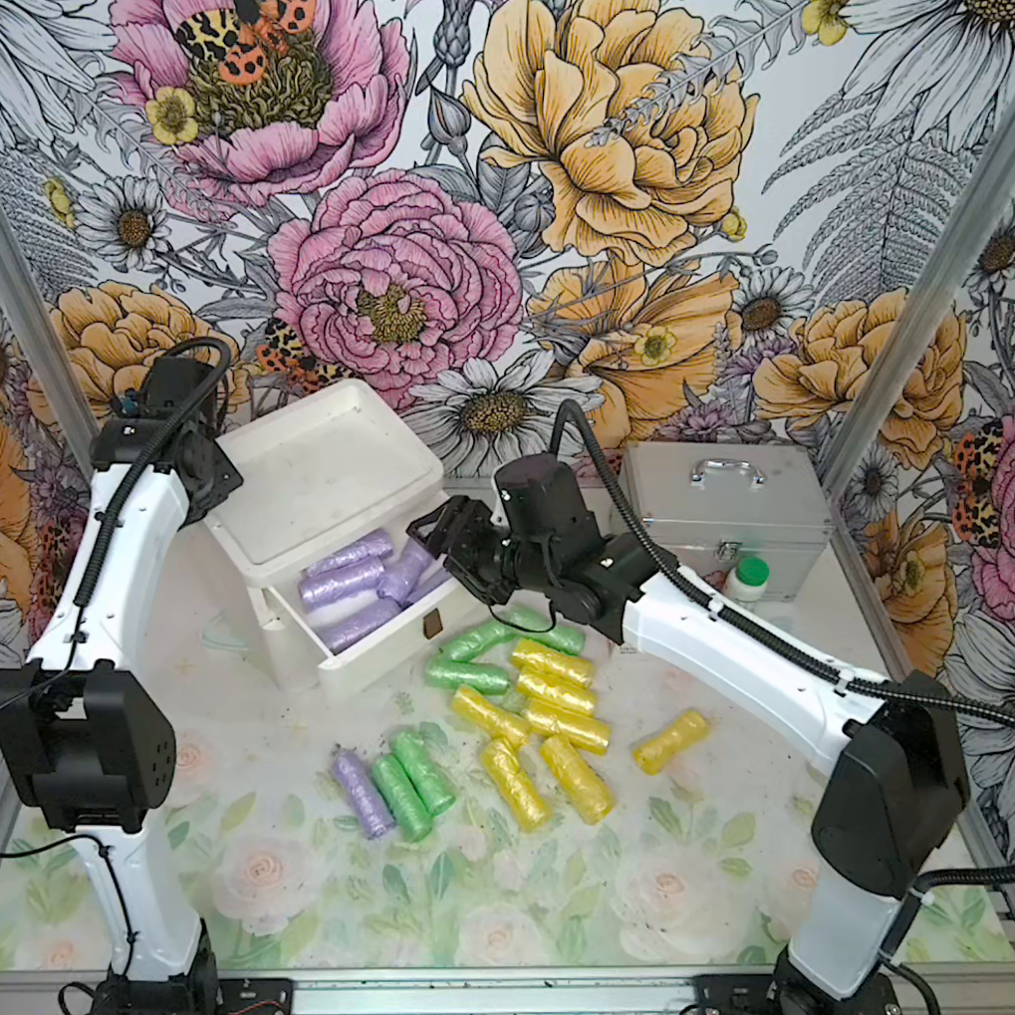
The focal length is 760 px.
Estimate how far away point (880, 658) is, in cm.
103.8
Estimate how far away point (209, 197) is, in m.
0.923
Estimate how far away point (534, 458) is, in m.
0.661
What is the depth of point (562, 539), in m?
0.632
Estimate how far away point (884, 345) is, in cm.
107.9
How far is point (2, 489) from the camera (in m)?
0.973
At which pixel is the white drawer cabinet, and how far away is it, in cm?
(298, 466), 93.3 cm
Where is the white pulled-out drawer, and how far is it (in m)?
(276, 600), 0.816 m
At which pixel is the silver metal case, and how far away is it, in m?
(694, 497), 1.014 m
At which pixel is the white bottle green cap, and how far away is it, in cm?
(747, 582), 100.0 cm
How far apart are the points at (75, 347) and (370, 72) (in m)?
0.561
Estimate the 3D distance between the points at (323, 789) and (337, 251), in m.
0.675
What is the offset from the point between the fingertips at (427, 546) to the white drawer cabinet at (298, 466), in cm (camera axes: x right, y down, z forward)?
-16.1, -9.9, 10.6
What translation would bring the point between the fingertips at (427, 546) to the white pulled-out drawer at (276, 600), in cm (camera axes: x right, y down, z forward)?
-16.3, 5.8, -1.1
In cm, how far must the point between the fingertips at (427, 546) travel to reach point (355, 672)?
15.8
